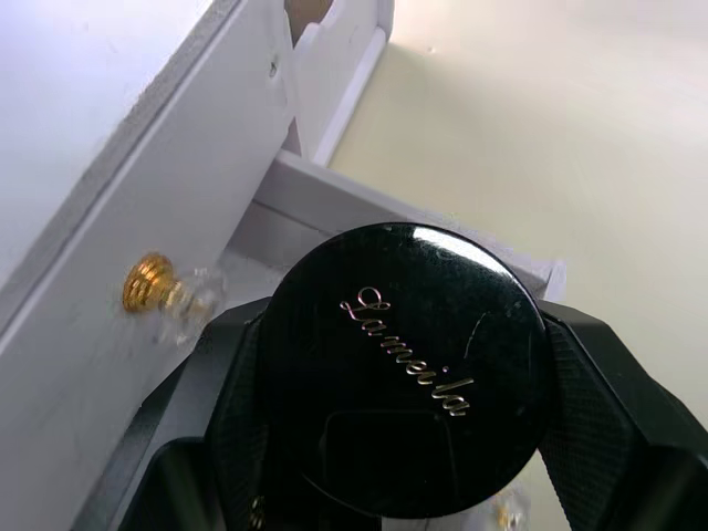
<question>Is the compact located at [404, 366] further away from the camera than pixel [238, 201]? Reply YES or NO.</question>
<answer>NO.</answer>
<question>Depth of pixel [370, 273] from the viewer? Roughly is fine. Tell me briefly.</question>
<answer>Maybe 7 cm.</answer>
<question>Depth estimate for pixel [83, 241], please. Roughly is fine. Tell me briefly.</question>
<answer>Close to 7 cm.</answer>
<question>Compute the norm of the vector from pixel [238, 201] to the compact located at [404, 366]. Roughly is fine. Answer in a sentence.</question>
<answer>They're about 8 cm apart.</answer>
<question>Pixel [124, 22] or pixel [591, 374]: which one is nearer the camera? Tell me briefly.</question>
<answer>Should be pixel [591, 374].</answer>
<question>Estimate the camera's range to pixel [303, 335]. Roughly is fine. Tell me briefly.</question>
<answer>Around 7 cm.</answer>
